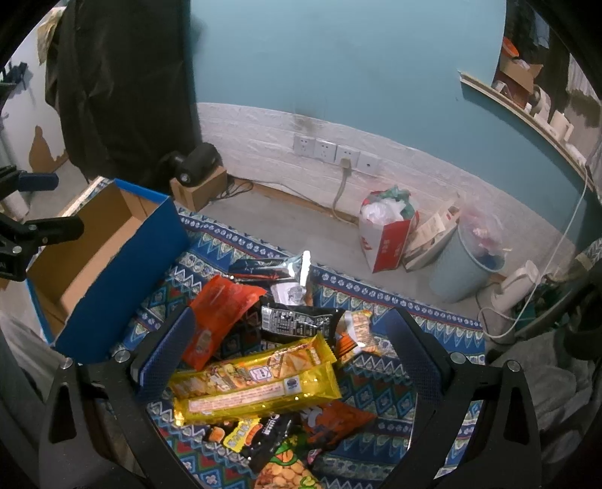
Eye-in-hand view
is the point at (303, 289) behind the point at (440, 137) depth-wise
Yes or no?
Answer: no
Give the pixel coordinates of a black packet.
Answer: (301, 320)
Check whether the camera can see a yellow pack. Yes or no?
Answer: yes
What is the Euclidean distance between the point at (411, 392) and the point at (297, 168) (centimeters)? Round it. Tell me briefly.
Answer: The point at (411, 392) and the point at (297, 168) sit about 87 centimeters from each other.
